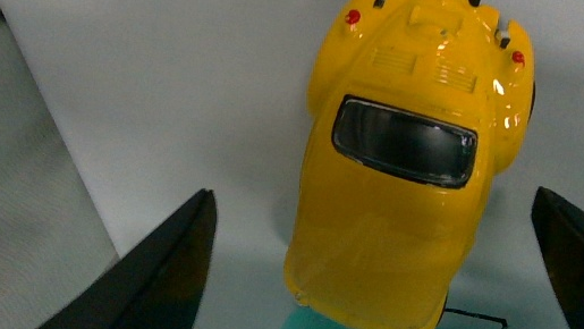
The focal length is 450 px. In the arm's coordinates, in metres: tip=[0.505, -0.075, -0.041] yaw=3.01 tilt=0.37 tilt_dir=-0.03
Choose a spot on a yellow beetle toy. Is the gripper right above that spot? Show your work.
Yellow beetle toy: at (406, 171)
Going straight down, the gripper lands at: (365, 192)
Error right in the picture ≈ 0.010 m
Error up in the picture ≈ 0.016 m
Picture right, in the arm's axes = (cos(yaw), sin(yaw)) = (cos(3.01), sin(3.01)) = (-0.991, 0.131)
Picture up, in the arm's axes = (-sin(yaw), cos(yaw)) = (-0.131, -0.991)
Move = error right × picture right + error up × picture up = 0.010 × (-0.991, 0.131) + 0.016 × (-0.131, -0.991) = (-0.012, -0.015) m
Target = tip + move = (0.505, -0.075) + (-0.012, -0.015) = (0.493, -0.090) m
Distance to move = √((-0.012)² + (-0.015)²) = 0.019 m
Lined up (within 0.02 m)? 0.019 < 0.02, so yes
